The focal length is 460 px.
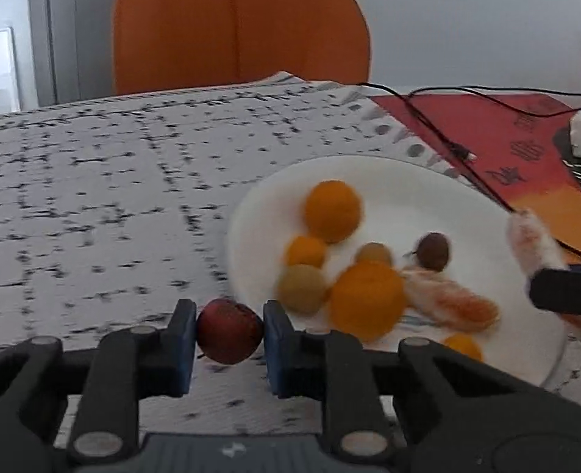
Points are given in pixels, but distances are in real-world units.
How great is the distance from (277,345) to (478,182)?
1.196 feet

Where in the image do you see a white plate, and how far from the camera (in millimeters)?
[395,178], 319 millimeters

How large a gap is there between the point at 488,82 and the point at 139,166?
0.82m

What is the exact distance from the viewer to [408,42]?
1052mm

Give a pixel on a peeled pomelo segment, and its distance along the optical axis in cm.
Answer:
[450,303], 24.6 cm

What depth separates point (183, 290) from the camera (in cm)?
25.0

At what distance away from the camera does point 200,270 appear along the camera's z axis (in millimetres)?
264

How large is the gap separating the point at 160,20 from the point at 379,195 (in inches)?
17.93

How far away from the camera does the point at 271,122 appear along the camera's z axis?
16.15 inches

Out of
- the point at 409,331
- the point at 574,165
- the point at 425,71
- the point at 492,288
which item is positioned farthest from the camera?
the point at 425,71

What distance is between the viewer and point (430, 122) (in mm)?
470

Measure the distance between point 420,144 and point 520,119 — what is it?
0.28 metres

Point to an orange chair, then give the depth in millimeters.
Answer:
(237,10), 698 millimeters

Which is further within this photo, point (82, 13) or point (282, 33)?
point (82, 13)

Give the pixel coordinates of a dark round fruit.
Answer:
(433, 251)

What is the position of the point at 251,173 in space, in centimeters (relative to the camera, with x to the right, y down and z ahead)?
(-3.0, -4.9, 34.6)

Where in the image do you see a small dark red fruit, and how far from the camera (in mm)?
(229, 331), 128 mm

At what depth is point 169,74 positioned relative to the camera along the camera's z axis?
0.61m

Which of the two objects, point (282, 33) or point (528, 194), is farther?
point (282, 33)

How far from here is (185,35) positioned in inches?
24.49

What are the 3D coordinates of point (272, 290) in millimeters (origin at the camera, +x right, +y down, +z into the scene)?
(-9, 28, 236)

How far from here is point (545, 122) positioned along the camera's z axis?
596 mm
